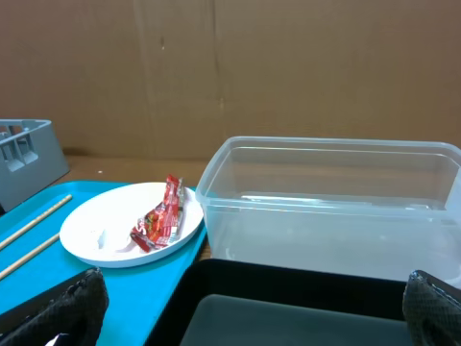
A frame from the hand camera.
Input: How much more forward travel do the fingers need to be level with the wrapper at x=162, y=221? Answer in centimeters.
Output: 27.4 cm
Input: For the wrapper at x=162, y=221, what's the left/right correction for the gripper? Answer in centimeters.
Output: left 12.2 cm
